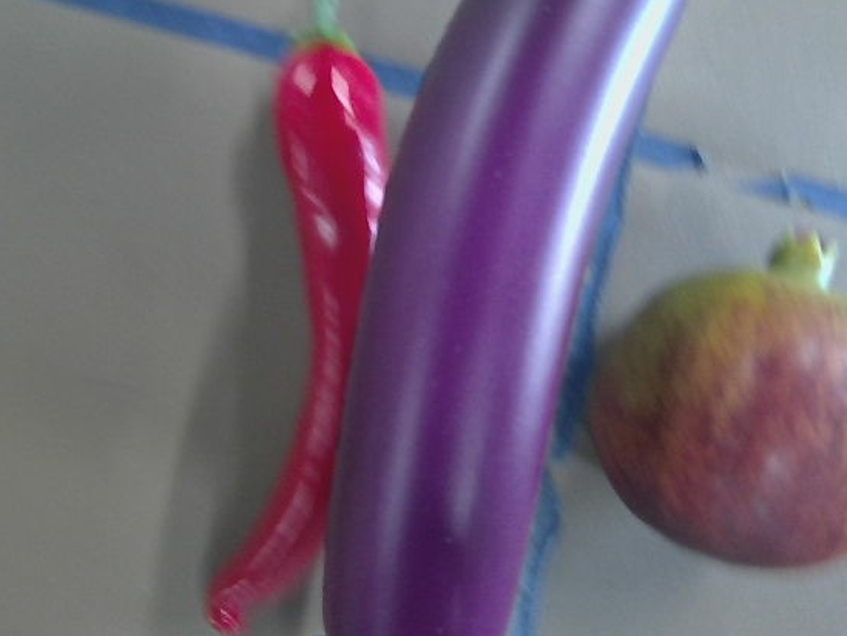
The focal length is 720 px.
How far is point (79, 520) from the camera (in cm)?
21.5
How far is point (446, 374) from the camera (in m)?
0.112
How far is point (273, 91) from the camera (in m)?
0.228
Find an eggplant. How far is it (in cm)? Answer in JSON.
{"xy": [528, 110], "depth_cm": 10.8}
